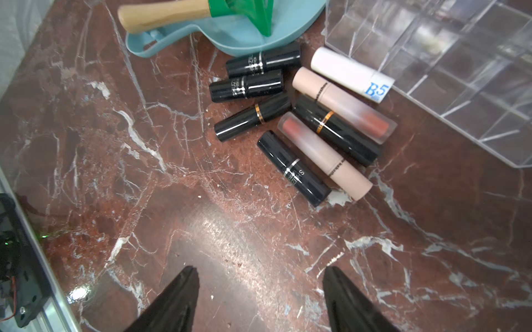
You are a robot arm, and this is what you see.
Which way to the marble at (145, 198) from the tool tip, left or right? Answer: left
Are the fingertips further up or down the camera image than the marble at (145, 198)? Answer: down
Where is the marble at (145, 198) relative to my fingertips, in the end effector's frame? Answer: 143 millimetres to the left; 48 millimetres down; 127 millimetres forward
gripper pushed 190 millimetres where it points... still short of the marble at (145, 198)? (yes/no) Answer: no
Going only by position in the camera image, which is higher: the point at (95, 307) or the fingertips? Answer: the fingertips
